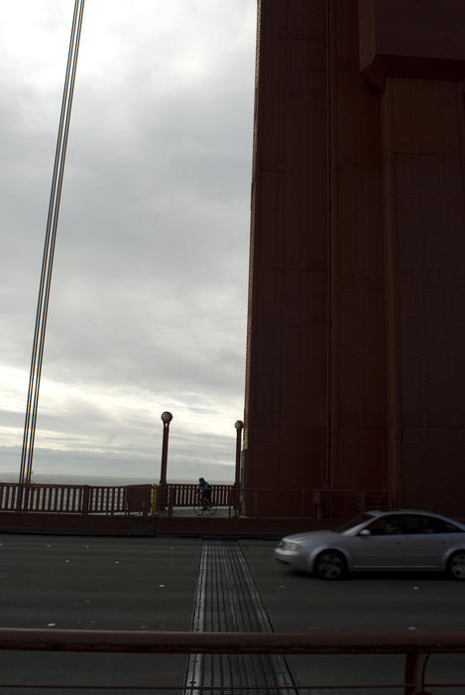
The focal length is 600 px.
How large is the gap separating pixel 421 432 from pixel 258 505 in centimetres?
613

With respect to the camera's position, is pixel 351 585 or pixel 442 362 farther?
pixel 442 362

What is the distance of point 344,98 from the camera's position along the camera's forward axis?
23.8m

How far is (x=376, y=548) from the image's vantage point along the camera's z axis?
11297mm

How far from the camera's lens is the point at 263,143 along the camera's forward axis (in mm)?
24234

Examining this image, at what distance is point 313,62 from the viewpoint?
25.1 metres

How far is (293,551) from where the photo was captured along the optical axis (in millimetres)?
11289

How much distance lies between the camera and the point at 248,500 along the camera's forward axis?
20.9 metres

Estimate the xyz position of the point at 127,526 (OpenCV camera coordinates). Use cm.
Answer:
(-315, 537, 1805)

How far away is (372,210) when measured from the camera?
23266 millimetres

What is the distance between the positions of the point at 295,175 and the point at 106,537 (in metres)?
15.4

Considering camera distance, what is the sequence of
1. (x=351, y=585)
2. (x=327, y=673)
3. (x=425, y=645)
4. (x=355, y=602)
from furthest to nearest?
(x=351, y=585), (x=355, y=602), (x=327, y=673), (x=425, y=645)

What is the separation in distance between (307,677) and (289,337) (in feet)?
58.5

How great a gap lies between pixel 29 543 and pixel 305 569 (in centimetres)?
803

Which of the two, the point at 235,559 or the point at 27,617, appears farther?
the point at 235,559

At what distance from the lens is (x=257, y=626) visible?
7.16 meters

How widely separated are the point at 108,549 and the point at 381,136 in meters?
18.2

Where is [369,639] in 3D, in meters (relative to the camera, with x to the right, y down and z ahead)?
(0.61, 1.30, 2.69)

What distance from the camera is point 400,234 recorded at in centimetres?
2188

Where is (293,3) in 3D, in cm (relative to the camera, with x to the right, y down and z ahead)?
(262, -1465, 2567)

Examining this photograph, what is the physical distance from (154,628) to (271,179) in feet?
65.0

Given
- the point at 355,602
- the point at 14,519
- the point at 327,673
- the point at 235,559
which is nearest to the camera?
the point at 327,673

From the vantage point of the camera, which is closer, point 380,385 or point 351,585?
point 351,585
